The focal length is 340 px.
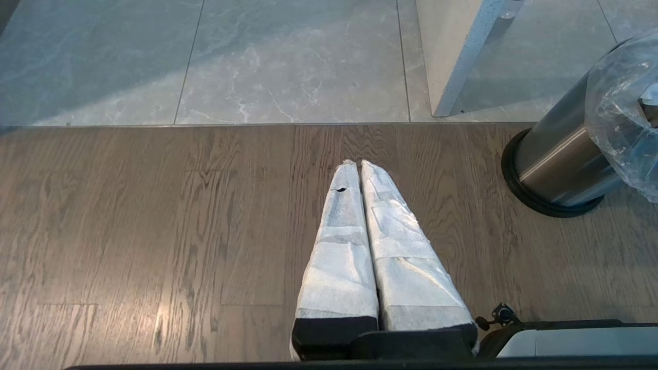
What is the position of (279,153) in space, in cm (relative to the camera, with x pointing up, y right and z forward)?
(8.9, -11.8, 82.3)

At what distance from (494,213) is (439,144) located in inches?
8.10

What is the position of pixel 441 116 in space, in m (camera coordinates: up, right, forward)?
(0.188, 0.288, 0.847)

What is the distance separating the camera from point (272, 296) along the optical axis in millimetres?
692

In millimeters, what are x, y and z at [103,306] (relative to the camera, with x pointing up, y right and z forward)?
(-242, -468, 693)

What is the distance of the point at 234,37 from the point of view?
98.7 cm

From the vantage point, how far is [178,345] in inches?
26.06

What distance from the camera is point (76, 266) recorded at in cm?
72.6

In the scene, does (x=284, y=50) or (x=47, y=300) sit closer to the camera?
(x=47, y=300)

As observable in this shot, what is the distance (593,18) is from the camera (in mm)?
981

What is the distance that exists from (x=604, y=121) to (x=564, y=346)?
1.102ft

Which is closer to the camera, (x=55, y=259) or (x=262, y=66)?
(x=55, y=259)

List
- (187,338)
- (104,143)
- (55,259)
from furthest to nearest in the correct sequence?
(104,143) → (55,259) → (187,338)

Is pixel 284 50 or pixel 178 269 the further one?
pixel 284 50

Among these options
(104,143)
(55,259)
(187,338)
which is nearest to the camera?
(187,338)

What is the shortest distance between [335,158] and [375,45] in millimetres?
389

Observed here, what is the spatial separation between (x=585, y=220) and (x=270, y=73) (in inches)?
33.65

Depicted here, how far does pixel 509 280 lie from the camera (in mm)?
692

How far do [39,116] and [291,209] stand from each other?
2.408 ft

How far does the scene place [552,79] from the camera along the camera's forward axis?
0.894m

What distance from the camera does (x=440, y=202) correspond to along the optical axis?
2.502 ft

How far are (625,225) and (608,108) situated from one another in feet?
1.287

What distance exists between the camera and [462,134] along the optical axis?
2.736 ft
